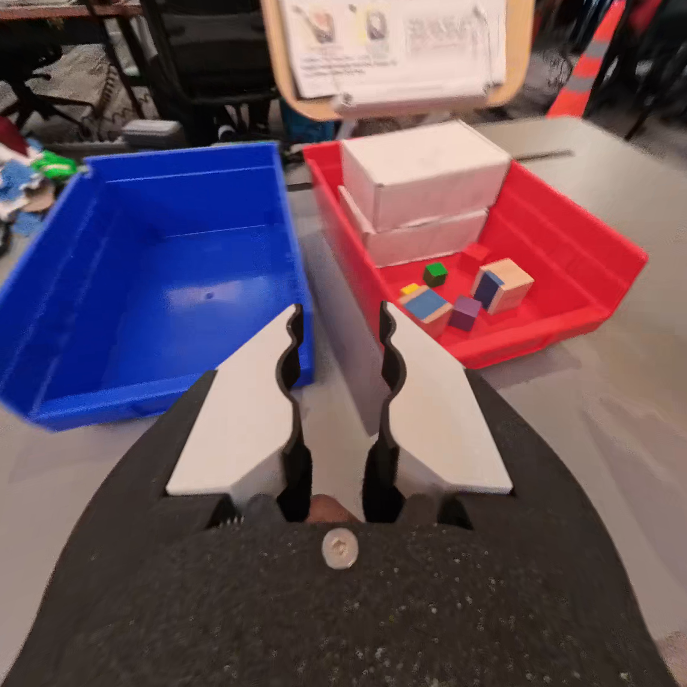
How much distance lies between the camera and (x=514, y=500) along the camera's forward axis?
0.06 metres

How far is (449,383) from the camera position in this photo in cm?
9.0

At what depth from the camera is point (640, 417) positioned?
26.6cm

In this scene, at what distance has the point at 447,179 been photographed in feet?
1.00

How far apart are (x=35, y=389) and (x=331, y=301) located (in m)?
0.26

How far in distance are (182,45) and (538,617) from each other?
187.9 centimetres

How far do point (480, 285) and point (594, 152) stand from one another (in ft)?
1.68

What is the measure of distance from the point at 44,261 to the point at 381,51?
1.387 ft

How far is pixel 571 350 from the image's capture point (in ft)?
1.01

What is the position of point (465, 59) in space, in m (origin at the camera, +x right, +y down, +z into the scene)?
(0.157, -0.366, 0.380)

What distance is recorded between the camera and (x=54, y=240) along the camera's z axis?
0.26 m

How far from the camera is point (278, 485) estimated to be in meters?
0.07

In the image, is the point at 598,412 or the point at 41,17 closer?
the point at 598,412

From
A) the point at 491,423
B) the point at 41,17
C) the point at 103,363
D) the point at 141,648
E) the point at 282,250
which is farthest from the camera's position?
the point at 41,17

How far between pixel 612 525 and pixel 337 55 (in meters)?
0.53

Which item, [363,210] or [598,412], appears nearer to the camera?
[598,412]

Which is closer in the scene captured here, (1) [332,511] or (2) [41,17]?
(1) [332,511]

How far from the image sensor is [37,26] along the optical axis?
1.55 meters

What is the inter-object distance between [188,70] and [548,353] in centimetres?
178.4

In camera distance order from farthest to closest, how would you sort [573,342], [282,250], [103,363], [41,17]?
[41,17]
[282,250]
[573,342]
[103,363]

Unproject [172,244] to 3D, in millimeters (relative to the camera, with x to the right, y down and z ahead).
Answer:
(-231, -136, 407)

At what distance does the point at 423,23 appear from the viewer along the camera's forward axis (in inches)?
14.06

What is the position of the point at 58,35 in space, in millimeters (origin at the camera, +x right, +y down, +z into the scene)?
(-1480, -1606, 1545)
